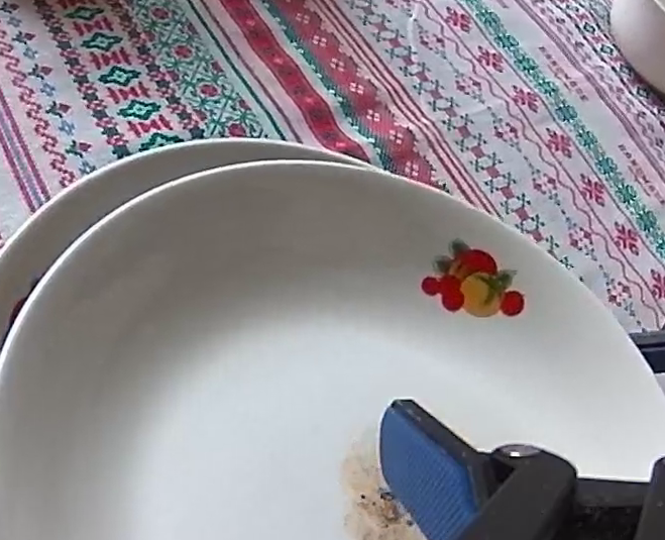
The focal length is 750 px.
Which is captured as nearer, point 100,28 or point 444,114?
point 100,28

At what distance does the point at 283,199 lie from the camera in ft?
0.576

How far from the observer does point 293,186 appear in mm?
176

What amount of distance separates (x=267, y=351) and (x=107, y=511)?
0.054m

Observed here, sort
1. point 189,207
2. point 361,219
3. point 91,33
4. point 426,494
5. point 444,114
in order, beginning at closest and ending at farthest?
point 426,494 < point 189,207 < point 361,219 < point 91,33 < point 444,114

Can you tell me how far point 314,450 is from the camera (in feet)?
0.552

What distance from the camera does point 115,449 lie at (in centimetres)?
14.6

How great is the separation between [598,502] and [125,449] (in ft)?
0.309

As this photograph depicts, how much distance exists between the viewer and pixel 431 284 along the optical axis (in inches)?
7.66

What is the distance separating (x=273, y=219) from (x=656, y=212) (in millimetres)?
267

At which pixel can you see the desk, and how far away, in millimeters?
(24,41), 257 millimeters

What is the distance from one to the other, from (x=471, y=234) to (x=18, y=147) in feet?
0.489

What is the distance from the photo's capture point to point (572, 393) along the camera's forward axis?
0.594ft

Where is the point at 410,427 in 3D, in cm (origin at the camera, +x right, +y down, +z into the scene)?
(1.5, 3.0, 14.0)

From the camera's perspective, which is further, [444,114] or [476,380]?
[444,114]

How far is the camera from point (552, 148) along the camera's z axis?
35.4 centimetres

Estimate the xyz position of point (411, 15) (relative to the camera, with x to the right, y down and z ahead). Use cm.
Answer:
(4.3, -12.8, 36.8)

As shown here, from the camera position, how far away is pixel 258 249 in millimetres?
175

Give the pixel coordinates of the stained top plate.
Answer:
(256,364)
